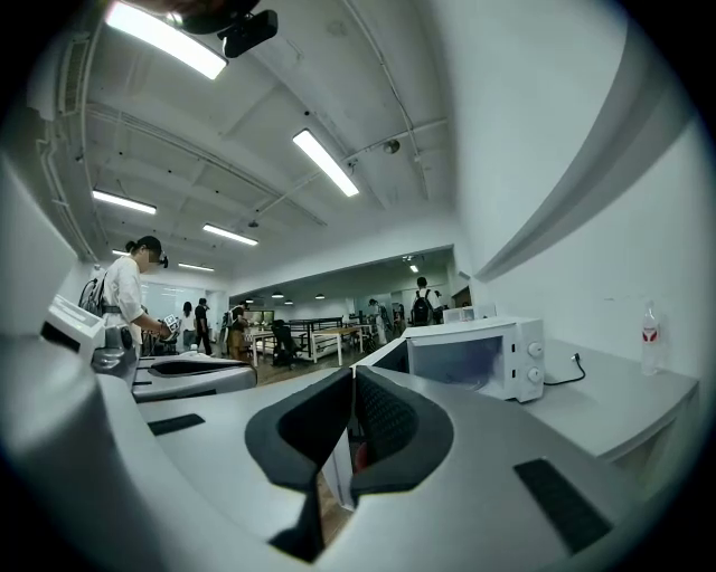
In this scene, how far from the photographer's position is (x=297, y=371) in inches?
113.86

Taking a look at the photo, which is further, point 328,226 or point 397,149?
point 328,226

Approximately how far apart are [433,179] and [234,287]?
696.1 cm

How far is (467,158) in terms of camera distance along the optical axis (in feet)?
4.21

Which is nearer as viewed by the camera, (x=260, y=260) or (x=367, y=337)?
(x=367, y=337)

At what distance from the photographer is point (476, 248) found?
6.345 ft

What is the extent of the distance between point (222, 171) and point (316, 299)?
3963 millimetres

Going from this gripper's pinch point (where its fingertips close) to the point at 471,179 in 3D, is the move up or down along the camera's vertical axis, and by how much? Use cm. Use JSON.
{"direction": "up", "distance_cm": 112.4}

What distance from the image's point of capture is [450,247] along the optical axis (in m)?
2.79

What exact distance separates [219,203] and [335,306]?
389.0 cm

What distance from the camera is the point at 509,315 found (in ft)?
4.78

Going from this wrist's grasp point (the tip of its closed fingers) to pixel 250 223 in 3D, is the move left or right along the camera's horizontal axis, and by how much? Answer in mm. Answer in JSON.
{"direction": "left", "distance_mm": 1901}

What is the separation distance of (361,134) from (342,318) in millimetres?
3889

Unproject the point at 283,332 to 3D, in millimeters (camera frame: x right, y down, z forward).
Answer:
(-1458, 987, 3146)

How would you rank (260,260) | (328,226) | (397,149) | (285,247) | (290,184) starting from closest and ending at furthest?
(397,149), (290,184), (328,226), (285,247), (260,260)

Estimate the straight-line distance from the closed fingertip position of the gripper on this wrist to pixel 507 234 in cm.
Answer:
147.9

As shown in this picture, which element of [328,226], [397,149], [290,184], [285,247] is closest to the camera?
[397,149]

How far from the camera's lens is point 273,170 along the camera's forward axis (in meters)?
2.25

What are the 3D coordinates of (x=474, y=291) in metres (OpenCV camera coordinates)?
(1.905, 0.133, 2.417)

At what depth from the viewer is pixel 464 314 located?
2.24 metres

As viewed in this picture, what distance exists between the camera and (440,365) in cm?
56.0

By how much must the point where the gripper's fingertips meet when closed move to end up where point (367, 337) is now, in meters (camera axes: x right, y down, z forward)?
(0.279, 1.374, 4.144)

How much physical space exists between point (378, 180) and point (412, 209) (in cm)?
91.5

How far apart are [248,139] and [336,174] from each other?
52.40 inches

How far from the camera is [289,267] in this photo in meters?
4.38

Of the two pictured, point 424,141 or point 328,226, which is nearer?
point 424,141

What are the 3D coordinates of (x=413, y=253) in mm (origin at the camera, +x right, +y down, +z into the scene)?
(1031, -547, 2988)
